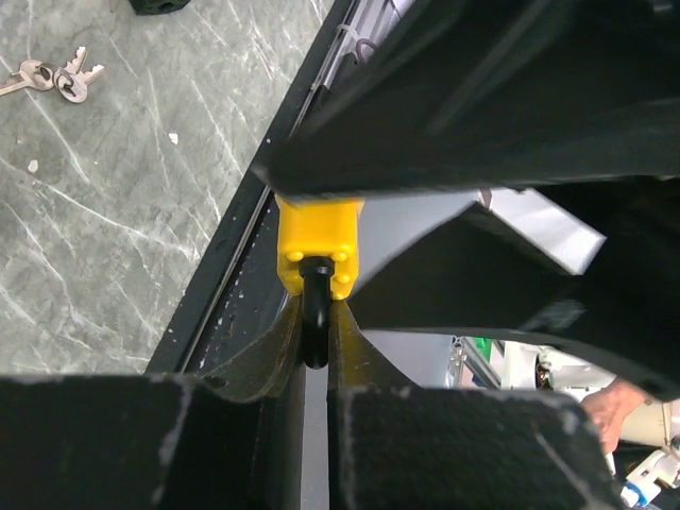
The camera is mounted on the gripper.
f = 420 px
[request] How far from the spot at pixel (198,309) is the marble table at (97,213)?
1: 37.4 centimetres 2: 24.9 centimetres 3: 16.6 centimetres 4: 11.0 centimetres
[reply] 4
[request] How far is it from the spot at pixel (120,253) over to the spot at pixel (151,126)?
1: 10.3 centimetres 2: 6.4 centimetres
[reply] 1
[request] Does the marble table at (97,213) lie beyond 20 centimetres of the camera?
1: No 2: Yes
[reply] 2
